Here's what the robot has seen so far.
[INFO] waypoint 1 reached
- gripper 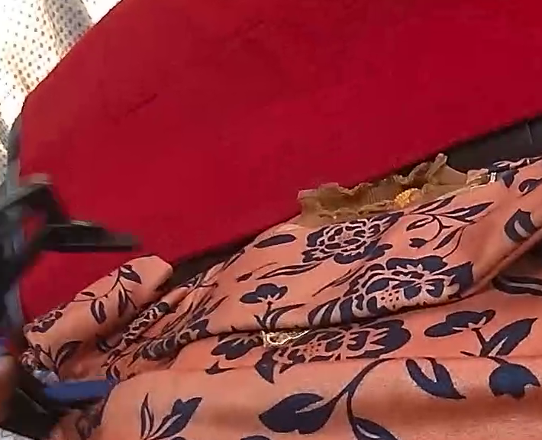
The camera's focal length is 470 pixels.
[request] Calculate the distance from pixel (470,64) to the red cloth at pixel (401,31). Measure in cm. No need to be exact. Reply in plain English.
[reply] It's about 9 cm.
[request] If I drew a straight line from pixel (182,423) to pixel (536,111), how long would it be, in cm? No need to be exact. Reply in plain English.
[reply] About 36 cm apart.
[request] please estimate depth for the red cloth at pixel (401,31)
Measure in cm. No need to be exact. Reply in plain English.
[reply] It's about 45 cm away.
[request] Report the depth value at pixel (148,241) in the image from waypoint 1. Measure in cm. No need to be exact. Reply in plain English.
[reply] The depth is 63 cm.
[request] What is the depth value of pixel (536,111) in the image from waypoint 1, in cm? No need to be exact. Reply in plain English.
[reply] Its depth is about 35 cm.
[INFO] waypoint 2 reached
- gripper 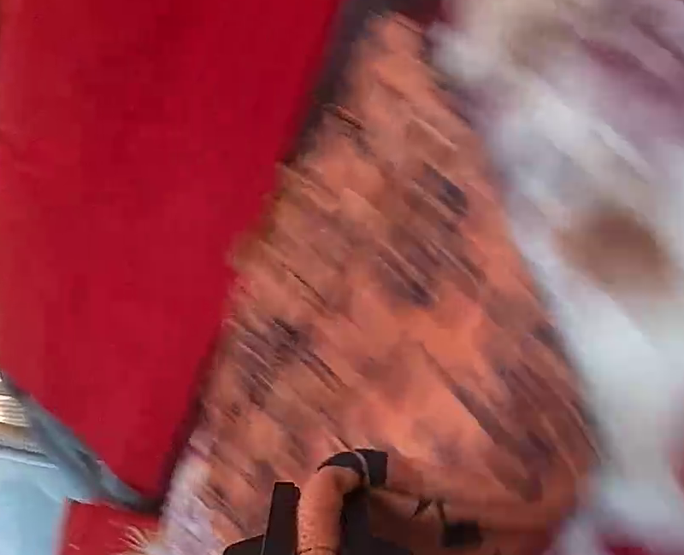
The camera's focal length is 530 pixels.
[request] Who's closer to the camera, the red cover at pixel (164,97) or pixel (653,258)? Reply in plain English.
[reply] Pixel (653,258) is in front.
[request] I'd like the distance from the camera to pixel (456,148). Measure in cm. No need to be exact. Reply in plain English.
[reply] Around 26 cm.
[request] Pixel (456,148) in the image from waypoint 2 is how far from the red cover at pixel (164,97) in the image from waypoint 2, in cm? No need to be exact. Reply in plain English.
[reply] About 41 cm, straight-line.
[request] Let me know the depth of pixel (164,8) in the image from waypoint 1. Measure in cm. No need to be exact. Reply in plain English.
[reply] Looks like 70 cm.
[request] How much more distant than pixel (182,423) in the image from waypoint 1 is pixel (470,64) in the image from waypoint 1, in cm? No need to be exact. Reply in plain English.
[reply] About 21 cm.
